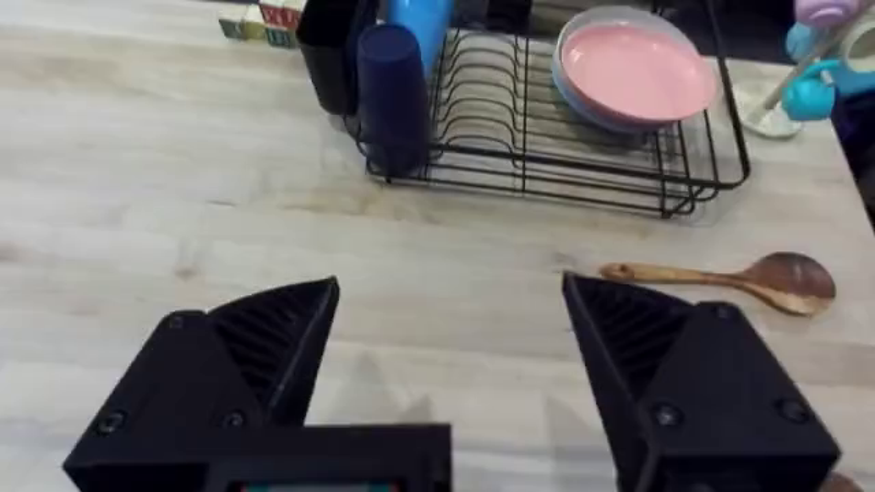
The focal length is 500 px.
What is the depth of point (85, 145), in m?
0.555
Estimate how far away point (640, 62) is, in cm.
61.0
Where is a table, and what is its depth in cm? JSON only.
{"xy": [164, 178], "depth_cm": 54.3}
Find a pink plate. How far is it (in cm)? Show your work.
Location: (635, 67)
Opposite edges: (562, 55), (715, 95)
Apparent size = √((715 − 562)² + (95 − 55)²) = 158 px
True size ≈ 17.4 cm
Depth = focal length × true size / apparent size = 500 × 17.4 / 158 = 55.1 cm
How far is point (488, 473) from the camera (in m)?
0.430
